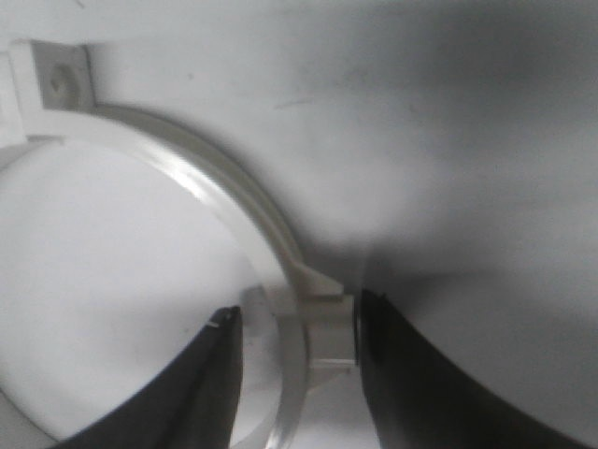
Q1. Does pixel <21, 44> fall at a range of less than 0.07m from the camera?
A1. No.

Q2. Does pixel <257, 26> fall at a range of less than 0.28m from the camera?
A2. Yes.

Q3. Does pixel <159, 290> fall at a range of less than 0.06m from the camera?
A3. No.

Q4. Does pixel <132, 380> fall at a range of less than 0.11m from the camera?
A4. No.

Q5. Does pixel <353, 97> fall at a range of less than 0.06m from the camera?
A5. No.

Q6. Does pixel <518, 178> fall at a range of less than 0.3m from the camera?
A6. Yes.

